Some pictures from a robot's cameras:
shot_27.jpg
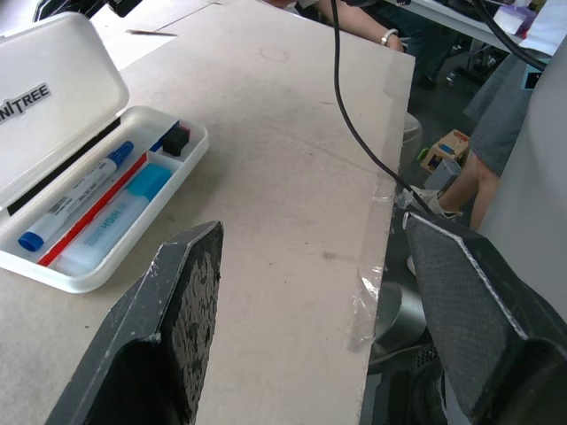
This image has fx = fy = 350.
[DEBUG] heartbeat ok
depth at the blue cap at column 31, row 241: 235mm
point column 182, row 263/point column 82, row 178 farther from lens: point column 82, row 178
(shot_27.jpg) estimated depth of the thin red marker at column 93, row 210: 264mm
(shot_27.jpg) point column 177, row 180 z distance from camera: 302mm
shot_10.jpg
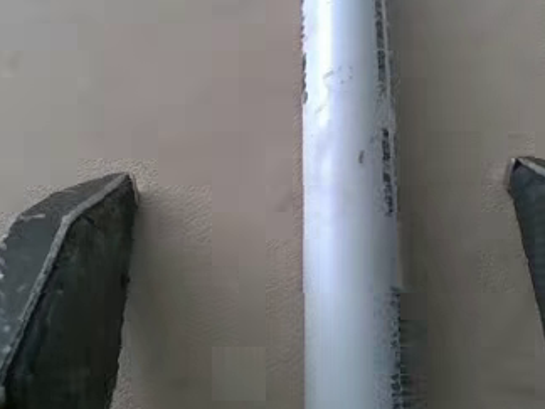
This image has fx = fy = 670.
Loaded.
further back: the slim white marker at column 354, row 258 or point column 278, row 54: point column 278, row 54
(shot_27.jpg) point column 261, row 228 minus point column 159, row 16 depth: -237mm
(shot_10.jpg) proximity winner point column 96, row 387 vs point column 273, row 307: point column 96, row 387
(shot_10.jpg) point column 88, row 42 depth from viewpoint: 116mm
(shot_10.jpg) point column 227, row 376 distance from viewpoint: 97mm
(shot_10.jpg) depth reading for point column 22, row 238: 73mm
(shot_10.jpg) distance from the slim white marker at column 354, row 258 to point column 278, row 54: 42mm
